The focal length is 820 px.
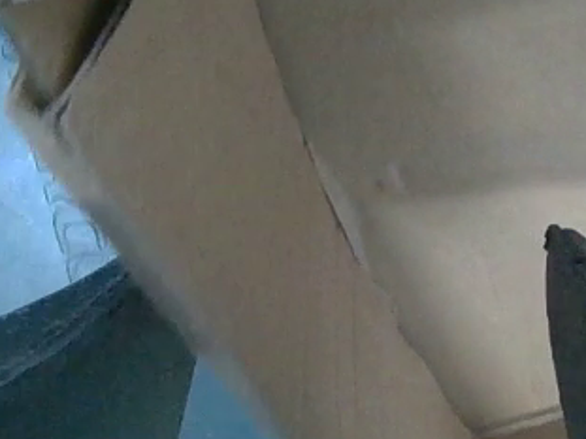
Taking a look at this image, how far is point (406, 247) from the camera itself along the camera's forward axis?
0.634 feet

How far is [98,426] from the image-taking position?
104 millimetres

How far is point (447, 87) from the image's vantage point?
0.171 meters

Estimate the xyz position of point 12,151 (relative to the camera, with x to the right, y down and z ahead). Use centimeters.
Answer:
(-6.6, -1.7, 20.5)

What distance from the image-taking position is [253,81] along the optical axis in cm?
15.0

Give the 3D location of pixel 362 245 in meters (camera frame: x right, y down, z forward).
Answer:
(0.017, 0.006, 0.191)

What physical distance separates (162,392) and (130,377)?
15 mm

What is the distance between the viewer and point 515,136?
0.176 metres

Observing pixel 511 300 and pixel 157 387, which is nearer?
pixel 157 387

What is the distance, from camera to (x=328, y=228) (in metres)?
0.173

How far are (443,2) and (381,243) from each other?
6.0 cm

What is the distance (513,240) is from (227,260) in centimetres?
9.8

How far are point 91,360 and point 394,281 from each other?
10.9 centimetres

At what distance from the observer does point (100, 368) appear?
104mm

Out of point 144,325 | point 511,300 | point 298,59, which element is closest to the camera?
point 144,325

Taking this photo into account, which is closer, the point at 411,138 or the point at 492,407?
the point at 411,138

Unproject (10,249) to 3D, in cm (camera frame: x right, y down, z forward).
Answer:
(-7.0, 0.7, 21.9)

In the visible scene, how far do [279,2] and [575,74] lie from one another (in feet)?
0.212

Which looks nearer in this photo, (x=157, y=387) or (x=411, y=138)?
(x=157, y=387)

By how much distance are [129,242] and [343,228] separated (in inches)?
3.69

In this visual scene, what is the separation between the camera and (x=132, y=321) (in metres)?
0.114

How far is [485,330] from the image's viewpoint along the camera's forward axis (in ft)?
0.676

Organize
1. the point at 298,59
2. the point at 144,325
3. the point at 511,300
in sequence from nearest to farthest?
the point at 144,325
the point at 298,59
the point at 511,300
